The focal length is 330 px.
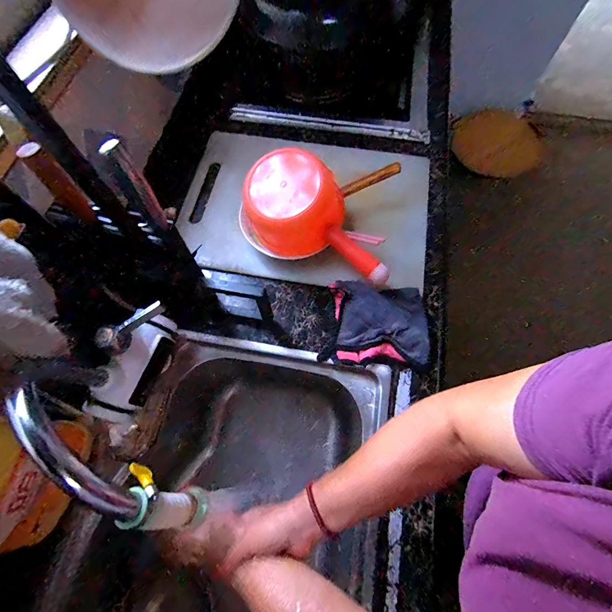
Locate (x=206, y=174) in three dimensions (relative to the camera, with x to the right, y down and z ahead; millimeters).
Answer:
(-201, -266, 655)

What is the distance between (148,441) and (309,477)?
0.31m

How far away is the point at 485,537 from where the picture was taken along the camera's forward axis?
256 millimetres

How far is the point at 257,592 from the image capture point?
32.3cm

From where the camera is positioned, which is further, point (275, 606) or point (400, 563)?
point (400, 563)

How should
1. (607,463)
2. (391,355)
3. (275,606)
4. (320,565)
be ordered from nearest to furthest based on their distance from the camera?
(607,463) < (275,606) < (320,565) < (391,355)

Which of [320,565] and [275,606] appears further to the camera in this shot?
[320,565]

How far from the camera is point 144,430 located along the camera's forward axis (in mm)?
505

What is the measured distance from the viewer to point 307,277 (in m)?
0.58

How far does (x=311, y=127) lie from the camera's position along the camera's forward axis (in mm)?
743

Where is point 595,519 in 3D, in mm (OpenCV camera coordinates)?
(160, 118, 180)

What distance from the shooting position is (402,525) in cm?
45.4

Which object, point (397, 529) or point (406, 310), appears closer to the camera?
point (397, 529)

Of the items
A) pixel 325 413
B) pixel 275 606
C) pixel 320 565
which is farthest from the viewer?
pixel 325 413

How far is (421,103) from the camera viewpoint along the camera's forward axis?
0.69 m

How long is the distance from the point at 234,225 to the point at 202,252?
78 mm

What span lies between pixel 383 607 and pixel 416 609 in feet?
0.14

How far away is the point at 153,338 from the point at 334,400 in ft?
1.29

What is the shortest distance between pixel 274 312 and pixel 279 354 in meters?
0.08

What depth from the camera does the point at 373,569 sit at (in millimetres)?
430

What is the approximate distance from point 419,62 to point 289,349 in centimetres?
59.4

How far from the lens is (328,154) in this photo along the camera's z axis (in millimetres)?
717

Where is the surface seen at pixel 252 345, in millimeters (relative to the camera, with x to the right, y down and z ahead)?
(-90, 65, 545)
